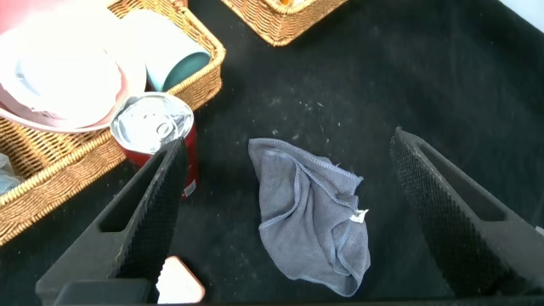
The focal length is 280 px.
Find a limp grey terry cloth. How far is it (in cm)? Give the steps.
Position in the image: (312, 228)
Edges: (304, 150), (317, 282)
Size in the image = √((317 - 304)² + (282 - 150)²) = 133 px
Physical size ≈ 15.3 cm
Depth = focal length × physical size / size in the image = 280 × 15.3 / 133 = 32.2 cm
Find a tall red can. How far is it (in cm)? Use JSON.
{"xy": [154, 119], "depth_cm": 20.1}
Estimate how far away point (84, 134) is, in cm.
32.2
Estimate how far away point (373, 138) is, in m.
0.409
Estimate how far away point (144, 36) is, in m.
0.310
